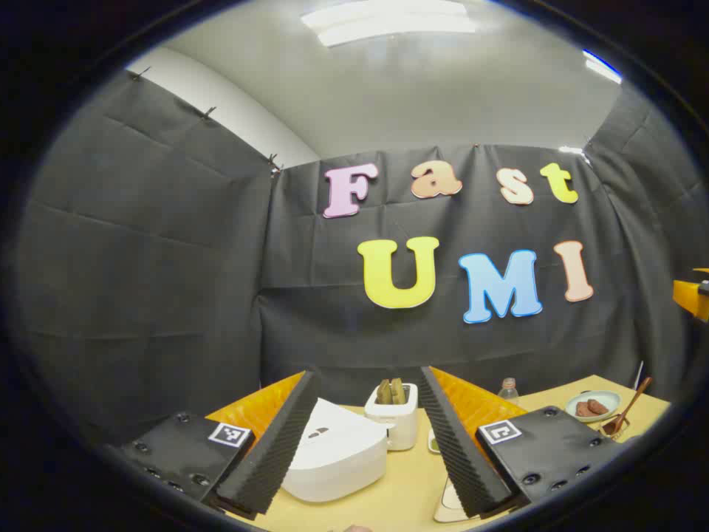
For the small bottle seen at [509, 388] and point [297, 309], which is farther from the camera? -> point [297, 309]
Which object lies further away from the lens, the white toaster seen at [396, 417] or point [376, 359]? -> point [376, 359]
Is point [392, 412] in excess of 30 inches from the lens? Write 1 for yes and 0 for no. -> 0
How far away from the viewer does point [283, 152] sit? In inches, please. -> 100.9
